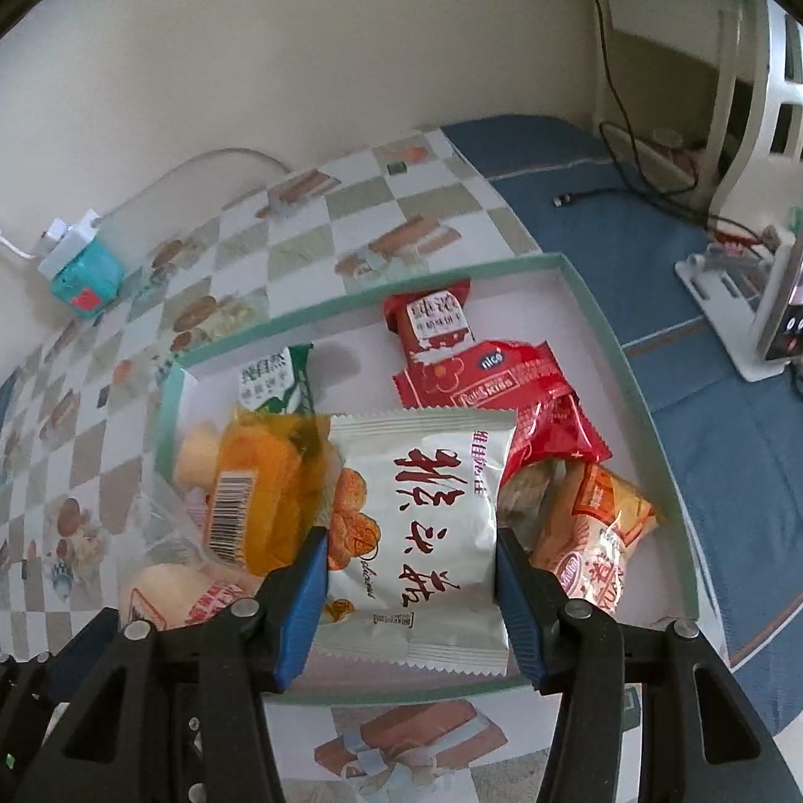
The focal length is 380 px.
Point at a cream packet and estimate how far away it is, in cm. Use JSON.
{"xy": [412, 530], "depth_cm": 10.9}
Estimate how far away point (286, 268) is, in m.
0.300
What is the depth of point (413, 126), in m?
0.370
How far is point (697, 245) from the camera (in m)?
0.233
